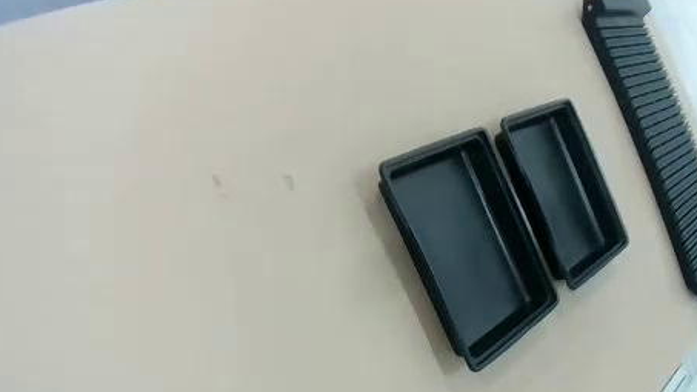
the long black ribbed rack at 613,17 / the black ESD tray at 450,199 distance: 46.9 centimeters
